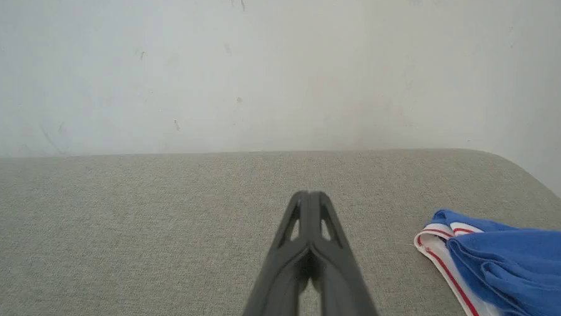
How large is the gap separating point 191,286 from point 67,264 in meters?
0.11

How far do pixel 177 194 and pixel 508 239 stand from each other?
0.32 m

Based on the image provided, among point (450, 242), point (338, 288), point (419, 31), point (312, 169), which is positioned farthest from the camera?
point (419, 31)

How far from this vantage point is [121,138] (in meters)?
0.62

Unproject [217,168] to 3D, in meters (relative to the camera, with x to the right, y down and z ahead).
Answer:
(-0.082, 0.014, 0.414)

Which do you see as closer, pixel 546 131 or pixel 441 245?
pixel 441 245

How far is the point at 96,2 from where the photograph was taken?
1.647ft

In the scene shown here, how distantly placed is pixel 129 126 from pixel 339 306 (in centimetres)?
62.8

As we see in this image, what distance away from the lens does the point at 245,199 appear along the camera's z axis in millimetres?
342

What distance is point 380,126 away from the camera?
56.3cm

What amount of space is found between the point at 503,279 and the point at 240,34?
18.74 inches

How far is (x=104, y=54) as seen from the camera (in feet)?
1.79

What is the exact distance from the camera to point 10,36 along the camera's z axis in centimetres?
54.3

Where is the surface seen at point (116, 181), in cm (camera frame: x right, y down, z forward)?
(-20.0, 2.9, 39.7)

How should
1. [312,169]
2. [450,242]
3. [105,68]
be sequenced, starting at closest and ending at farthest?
1. [450,242]
2. [312,169]
3. [105,68]

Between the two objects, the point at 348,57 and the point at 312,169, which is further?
the point at 348,57

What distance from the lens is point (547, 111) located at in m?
0.52

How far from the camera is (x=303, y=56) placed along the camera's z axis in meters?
0.51

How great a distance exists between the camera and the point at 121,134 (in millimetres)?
619

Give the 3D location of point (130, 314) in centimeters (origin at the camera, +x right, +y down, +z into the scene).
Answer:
(-10.7, 11.2, 22.7)

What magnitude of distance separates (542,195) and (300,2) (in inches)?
16.86

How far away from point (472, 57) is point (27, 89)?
790mm
